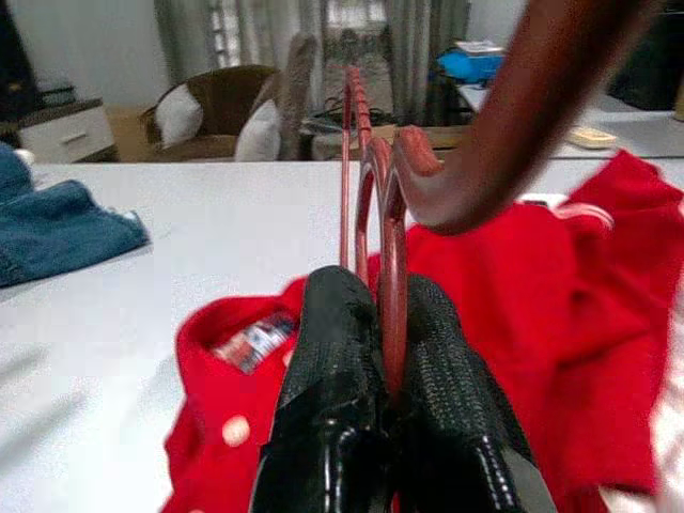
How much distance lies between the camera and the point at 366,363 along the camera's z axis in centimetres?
6.3

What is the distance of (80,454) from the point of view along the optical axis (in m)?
0.24

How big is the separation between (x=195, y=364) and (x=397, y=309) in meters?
0.17

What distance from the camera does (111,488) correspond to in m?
0.22

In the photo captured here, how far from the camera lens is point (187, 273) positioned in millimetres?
403

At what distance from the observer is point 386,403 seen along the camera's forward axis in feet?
0.20

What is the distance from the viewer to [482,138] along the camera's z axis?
5.7 cm

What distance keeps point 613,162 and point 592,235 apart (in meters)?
0.07

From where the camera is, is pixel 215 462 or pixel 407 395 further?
pixel 215 462

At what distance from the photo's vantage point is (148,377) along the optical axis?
285 mm

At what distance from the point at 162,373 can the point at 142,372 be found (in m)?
0.01

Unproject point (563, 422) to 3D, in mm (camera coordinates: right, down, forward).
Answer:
(91, 70, 177)

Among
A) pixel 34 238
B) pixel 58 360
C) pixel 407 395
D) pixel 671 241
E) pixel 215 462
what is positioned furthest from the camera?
pixel 34 238

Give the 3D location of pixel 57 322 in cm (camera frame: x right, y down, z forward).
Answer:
(-22.6, 5.5, 34.1)

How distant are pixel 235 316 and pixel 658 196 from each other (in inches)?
9.95

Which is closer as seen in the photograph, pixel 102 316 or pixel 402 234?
pixel 402 234

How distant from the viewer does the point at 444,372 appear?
63 millimetres

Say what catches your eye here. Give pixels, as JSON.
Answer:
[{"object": "dark red hanger", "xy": [390, 214]}]
